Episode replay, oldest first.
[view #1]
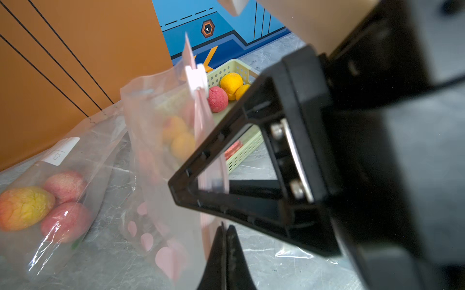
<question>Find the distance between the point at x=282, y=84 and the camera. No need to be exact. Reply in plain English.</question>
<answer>It's roughly 0.05 m from the lens.</answer>
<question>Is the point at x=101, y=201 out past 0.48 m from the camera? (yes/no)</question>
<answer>no</answer>
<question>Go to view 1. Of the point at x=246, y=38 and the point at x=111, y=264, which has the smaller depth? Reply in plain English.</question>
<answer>The point at x=111, y=264 is closest.</answer>
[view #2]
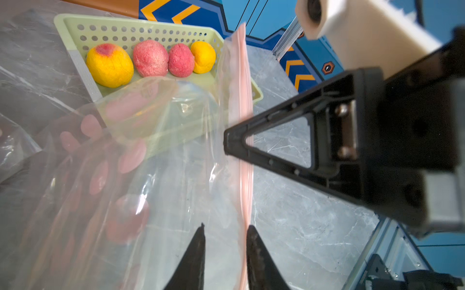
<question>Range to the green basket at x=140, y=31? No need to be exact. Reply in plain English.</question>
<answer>The camera is 0.30 m from the green basket at x=140, y=31.</answer>
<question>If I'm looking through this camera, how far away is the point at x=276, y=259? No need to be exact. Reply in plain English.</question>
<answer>The point at x=276, y=259 sits about 0.29 m away.</answer>
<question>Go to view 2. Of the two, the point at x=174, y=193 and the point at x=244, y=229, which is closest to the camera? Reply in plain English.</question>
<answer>The point at x=244, y=229 is closer.</answer>
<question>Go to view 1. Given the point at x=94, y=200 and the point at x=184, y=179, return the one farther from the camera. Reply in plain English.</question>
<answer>The point at x=94, y=200 is the more distant one.</answer>
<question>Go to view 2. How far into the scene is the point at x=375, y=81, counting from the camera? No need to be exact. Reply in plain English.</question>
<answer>It's about 0.08 m away.</answer>
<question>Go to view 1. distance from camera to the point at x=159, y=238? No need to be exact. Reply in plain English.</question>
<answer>Around 0.31 m.</answer>
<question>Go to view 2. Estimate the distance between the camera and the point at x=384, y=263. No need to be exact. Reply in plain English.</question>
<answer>Looks like 0.41 m.</answer>
